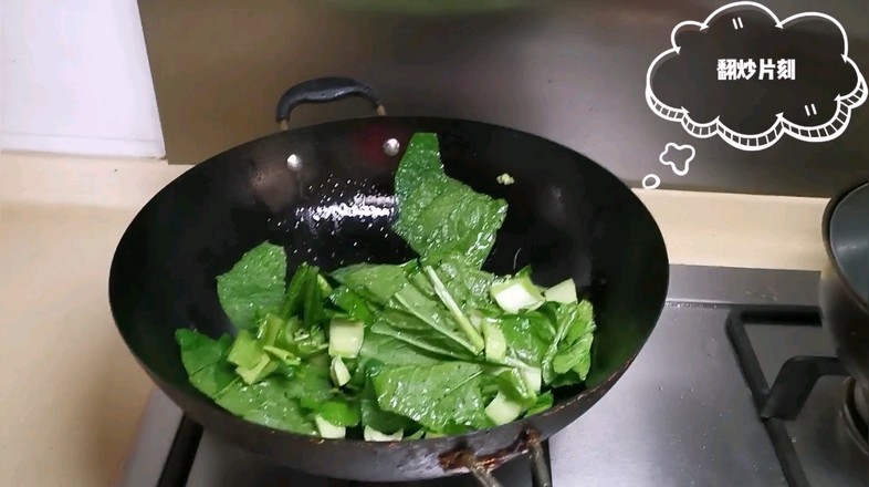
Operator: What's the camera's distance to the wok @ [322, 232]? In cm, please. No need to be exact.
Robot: 90 centimeters
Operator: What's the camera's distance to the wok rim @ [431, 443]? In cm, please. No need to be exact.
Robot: 65 centimeters
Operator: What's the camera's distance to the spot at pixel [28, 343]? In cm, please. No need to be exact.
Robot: 87 centimeters
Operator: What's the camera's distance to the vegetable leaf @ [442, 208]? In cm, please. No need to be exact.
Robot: 88 centimeters
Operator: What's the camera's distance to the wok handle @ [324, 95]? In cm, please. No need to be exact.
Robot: 87 centimeters
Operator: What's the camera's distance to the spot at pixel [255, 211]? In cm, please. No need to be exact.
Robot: 87 centimeters
